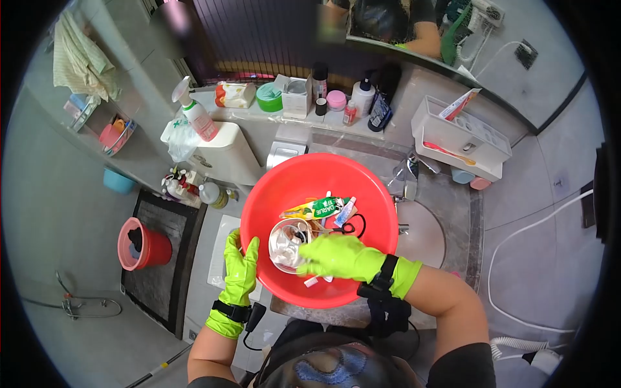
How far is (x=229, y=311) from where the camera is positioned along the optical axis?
32.0 cm

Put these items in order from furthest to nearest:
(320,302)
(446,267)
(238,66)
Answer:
(238,66) → (446,267) → (320,302)

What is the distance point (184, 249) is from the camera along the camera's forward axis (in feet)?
4.144

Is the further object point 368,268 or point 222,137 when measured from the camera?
point 222,137

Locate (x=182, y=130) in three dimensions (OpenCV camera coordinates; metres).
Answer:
(-0.442, -0.222, 0.590)

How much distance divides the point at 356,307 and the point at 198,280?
1.230 m

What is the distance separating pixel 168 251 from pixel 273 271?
1.360 metres

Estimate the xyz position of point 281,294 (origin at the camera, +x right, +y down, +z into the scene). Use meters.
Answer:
(-0.052, 0.214, 0.378)

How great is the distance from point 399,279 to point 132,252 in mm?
1594

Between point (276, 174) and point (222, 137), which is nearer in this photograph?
point (276, 174)

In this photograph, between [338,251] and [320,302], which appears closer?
[338,251]

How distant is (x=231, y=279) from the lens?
0.363 metres

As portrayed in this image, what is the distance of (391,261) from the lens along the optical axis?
301 mm

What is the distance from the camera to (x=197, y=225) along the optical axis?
4.330 ft

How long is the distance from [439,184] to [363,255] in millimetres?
459

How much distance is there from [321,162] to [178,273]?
1.388m

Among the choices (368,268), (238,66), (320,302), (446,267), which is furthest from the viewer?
(238,66)

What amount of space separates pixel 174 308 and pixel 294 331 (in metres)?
1.216

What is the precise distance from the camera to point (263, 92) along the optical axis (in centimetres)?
56.8

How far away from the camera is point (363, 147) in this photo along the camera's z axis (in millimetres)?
587

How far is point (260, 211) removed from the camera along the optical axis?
46.6cm

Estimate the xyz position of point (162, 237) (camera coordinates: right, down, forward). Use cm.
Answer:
(-116.2, 36.9, 127.3)

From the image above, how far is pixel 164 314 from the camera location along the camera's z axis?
1.070 m
